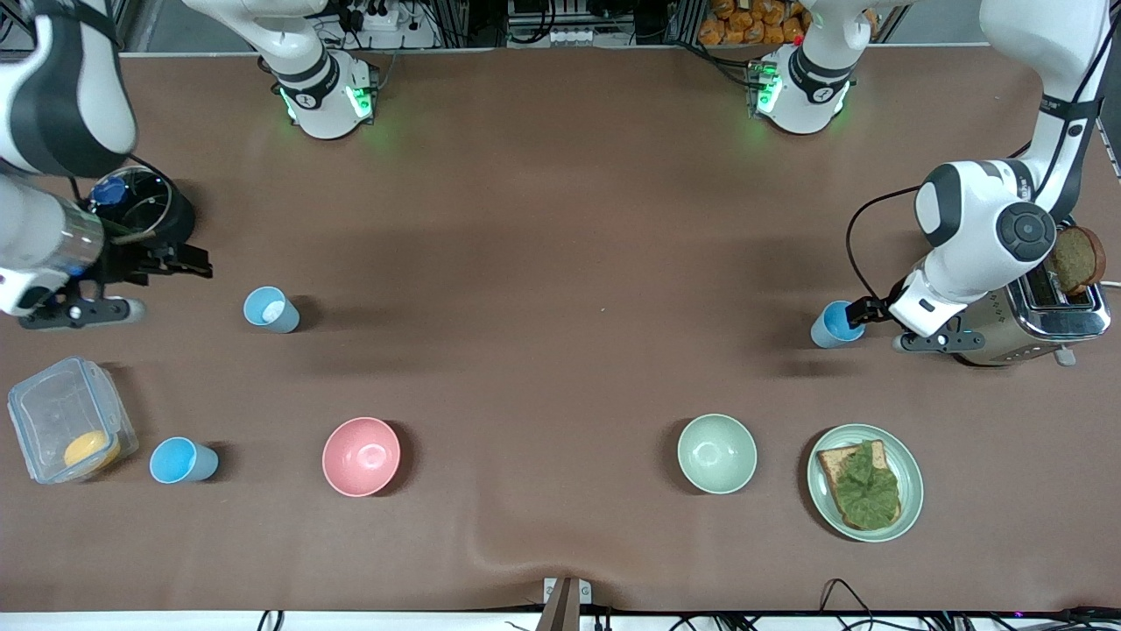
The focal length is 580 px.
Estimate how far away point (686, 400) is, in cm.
106.1
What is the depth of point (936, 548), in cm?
96.6
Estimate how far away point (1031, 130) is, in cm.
125.8
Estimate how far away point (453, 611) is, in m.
0.953
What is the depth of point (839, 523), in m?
0.971
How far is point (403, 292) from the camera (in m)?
1.152
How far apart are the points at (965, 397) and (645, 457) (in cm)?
60.0
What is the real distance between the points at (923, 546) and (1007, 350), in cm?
36.3
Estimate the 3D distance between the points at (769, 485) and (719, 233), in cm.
49.7
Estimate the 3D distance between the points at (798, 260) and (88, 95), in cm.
110.8
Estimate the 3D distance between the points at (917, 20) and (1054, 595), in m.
2.297
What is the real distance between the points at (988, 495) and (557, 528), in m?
0.743
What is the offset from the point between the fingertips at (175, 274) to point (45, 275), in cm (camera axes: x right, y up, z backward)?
0.6, -1.6, 20.8
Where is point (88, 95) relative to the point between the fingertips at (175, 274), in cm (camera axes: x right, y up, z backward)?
11.5, 13.8, 28.8
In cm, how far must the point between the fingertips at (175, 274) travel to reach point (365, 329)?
37.1
